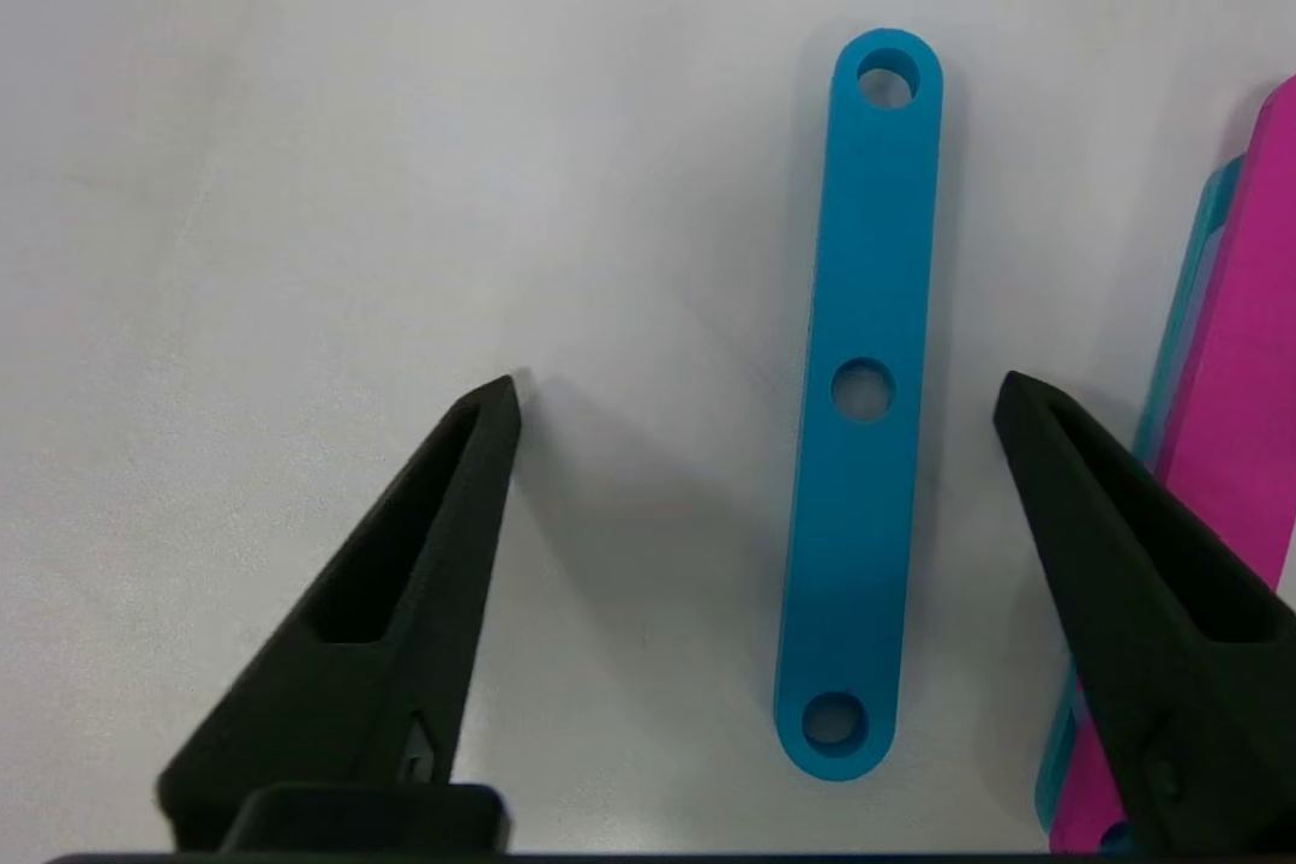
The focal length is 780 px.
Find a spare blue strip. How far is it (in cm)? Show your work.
Pixel: (853, 408)
Edge pixels: (802, 399), (920, 410)
Size in the image = √((920 − 802)² + (410 − 399)²) = 119 px
Physical size ≈ 1.8 cm
Depth = focal length × physical size ÷ size in the image = 780 × 1.8 ÷ 119 = 11.8 cm
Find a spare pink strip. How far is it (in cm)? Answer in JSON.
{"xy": [1269, 359], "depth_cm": 11.5}
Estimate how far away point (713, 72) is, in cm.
13.3
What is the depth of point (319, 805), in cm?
6.1
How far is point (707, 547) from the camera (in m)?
0.126
